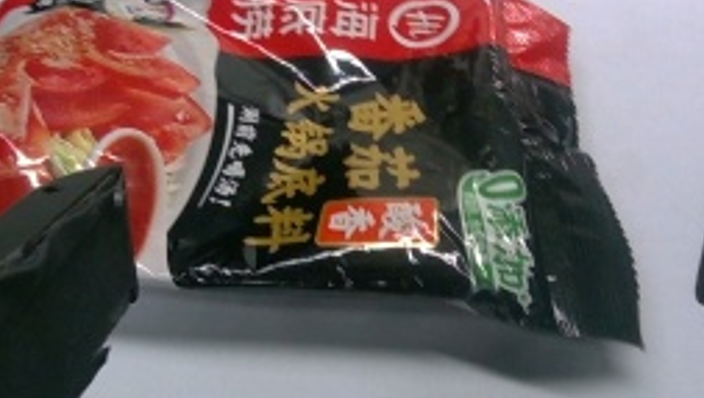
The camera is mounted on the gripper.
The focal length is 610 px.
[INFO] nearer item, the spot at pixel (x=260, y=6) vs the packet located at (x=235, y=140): The packet located at (x=235, y=140)
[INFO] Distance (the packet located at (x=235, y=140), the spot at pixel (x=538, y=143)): 3.8 in
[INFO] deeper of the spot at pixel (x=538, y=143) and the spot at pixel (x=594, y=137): The spot at pixel (x=594, y=137)
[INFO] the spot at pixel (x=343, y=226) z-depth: 6.7 in
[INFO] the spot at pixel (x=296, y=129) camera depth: 7.8 in
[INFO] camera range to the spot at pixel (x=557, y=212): 6.7 in
